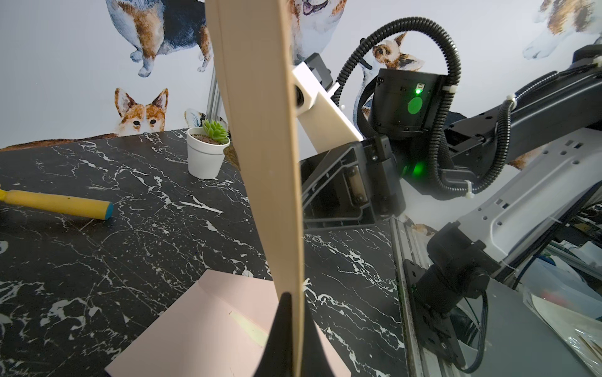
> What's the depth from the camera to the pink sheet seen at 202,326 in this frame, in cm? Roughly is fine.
About 24 centimeters.
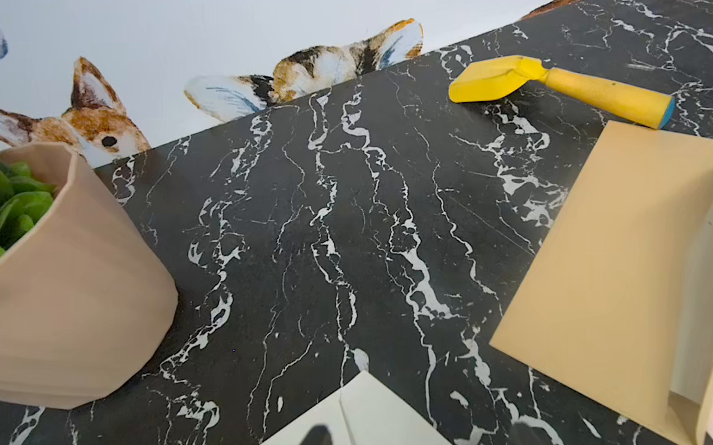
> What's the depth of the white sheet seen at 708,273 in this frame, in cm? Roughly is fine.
About 21 centimeters.
